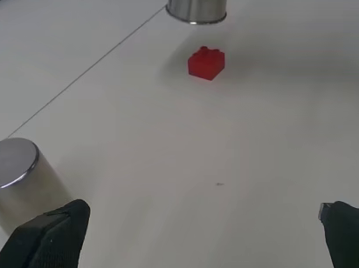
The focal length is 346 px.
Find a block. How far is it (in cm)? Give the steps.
Location: (207, 63)
Endpoints: (189, 57), (223, 68)
Apparent size = √((223 - 189)² + (68 - 57)²) = 36 px
True size ≈ 3.8 cm
Distance = focal length · true size / apparent size = 346 · 3.8 / 36 = 36.5 cm
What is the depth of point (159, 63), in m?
0.396
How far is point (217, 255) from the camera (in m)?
0.231
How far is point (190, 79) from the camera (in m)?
0.371
